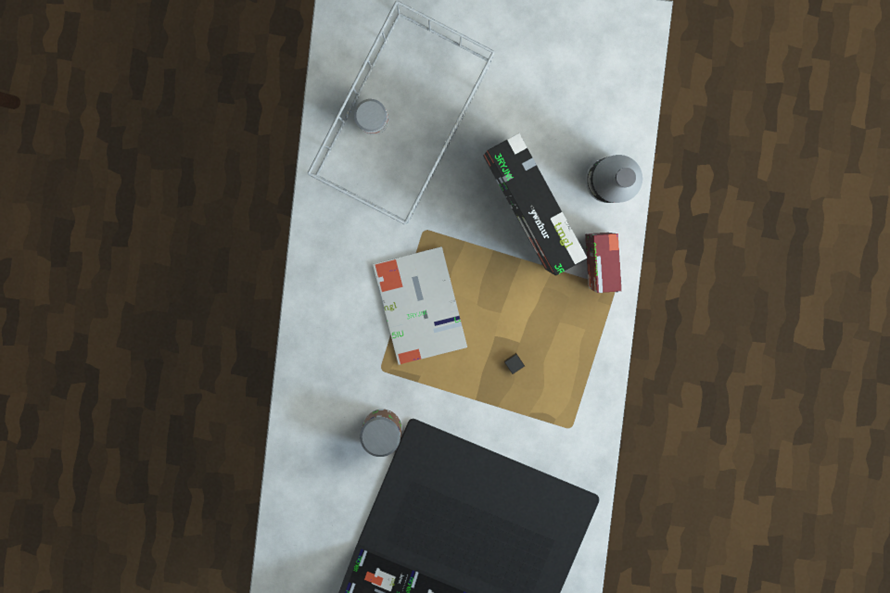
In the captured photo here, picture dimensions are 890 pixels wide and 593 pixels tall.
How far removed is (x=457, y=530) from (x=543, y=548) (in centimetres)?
15.0

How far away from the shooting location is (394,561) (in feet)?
9.913

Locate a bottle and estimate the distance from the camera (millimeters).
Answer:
[614,179], 2744 millimeters

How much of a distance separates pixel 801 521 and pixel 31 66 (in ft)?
6.088

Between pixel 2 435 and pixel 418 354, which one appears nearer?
pixel 418 354

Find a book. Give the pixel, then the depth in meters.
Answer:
(420, 305), 3.004 meters

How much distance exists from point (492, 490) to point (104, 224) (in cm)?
113.8

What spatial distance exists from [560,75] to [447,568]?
85.5 centimetres

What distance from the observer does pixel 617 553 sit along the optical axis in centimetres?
372.7

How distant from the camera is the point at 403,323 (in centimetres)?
300.6

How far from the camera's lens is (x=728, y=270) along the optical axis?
12.133 ft

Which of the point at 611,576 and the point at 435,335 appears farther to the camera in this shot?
the point at 611,576

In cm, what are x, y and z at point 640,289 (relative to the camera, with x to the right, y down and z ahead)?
(40.5, -1.4, 370.0)

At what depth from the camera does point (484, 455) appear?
3.018m

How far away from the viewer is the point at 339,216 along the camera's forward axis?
300.9cm

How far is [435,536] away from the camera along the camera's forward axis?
9.922ft

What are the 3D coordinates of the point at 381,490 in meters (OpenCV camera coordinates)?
(-0.108, 0.329, 3.020)

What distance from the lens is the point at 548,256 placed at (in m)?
2.729

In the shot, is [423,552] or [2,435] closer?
[423,552]
